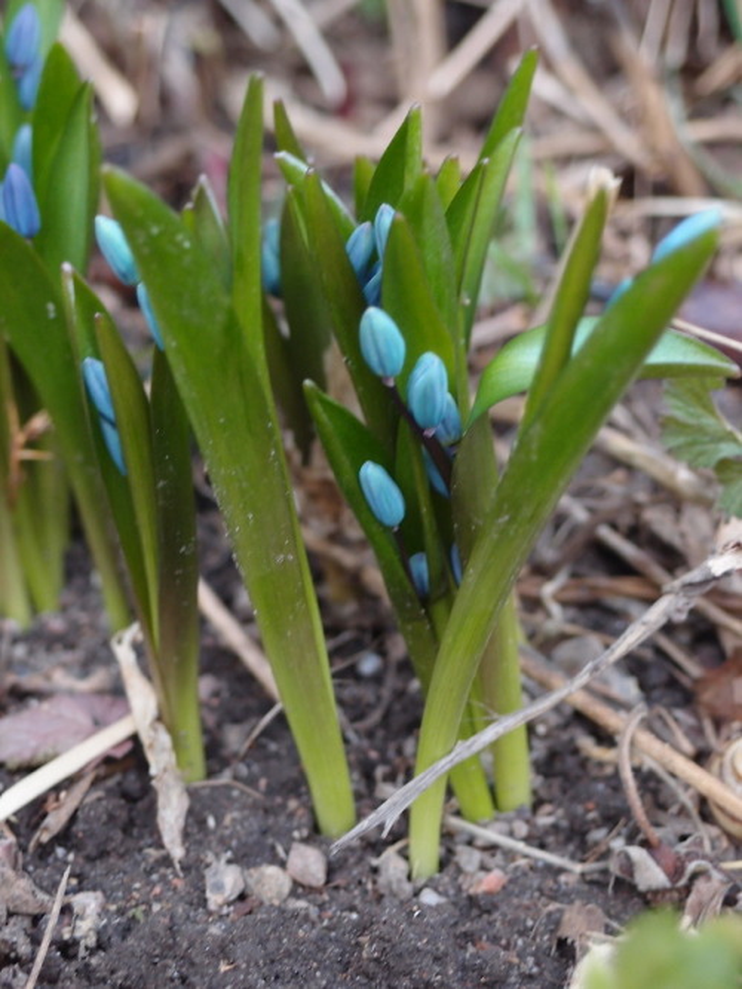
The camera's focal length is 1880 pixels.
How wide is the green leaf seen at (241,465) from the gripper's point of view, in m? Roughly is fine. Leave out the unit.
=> 0.01
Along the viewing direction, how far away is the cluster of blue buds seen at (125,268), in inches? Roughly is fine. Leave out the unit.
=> 11
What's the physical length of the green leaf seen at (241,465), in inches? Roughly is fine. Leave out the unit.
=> 4
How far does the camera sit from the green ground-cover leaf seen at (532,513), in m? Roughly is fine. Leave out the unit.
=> 0.26
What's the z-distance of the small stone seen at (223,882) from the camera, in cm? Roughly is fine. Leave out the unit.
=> 31
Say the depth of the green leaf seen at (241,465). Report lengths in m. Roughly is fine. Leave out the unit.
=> 0.27
